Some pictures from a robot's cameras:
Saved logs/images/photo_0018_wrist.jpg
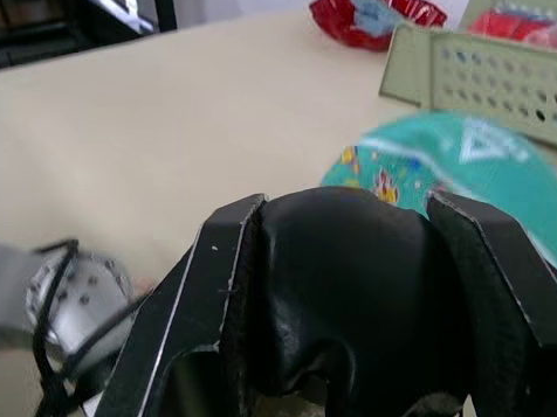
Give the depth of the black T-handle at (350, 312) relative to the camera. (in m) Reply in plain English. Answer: About 0.069 metres.
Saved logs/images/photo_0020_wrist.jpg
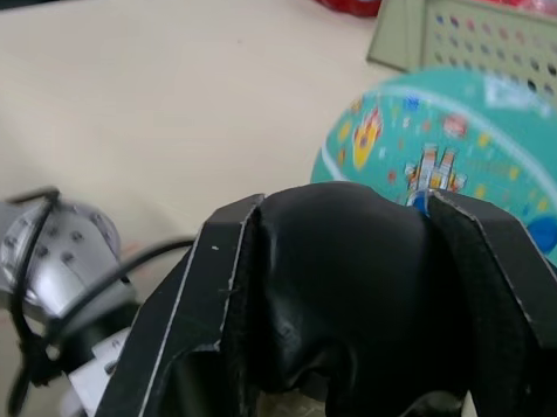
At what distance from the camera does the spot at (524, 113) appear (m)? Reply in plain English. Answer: Estimated at 0.231 metres.
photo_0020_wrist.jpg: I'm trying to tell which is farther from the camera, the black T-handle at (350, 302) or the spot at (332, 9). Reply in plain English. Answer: The spot at (332, 9), by depth.
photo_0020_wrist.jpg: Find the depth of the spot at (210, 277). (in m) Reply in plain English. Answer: 0.064 metres from the camera.
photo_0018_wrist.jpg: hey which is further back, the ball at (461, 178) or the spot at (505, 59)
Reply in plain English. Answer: The spot at (505, 59), by depth.
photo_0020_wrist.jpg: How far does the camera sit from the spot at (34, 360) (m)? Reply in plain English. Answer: Close to 0.218 metres.
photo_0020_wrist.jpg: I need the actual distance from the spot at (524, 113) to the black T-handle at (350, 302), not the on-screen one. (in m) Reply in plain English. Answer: Straight line: 0.211 metres.
